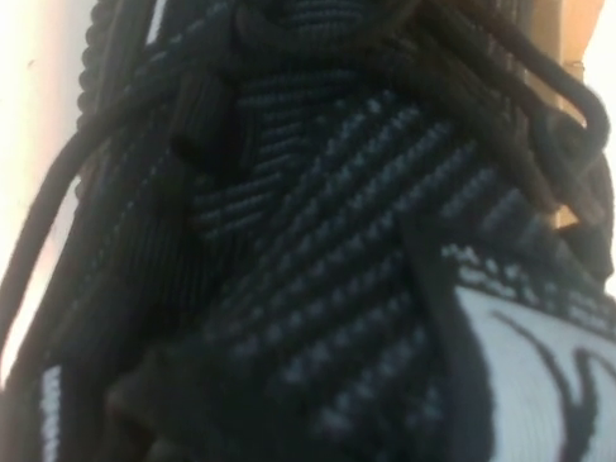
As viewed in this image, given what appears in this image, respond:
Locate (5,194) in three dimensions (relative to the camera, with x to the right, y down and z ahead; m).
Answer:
(-0.136, -0.016, 0.338)

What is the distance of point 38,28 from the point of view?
1.164 ft

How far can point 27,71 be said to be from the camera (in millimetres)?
350

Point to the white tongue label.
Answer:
(576, 420)

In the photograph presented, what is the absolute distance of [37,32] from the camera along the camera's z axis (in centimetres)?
35.5

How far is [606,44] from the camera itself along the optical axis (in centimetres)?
73.8

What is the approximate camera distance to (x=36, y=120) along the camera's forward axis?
0.35 m

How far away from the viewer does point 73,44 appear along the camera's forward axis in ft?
1.21

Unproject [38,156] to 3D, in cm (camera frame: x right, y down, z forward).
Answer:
(-12.5, -3.5, 35.0)

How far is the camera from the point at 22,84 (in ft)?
1.14

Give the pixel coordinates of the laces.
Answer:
(415, 71)

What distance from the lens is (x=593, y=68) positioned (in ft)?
2.44
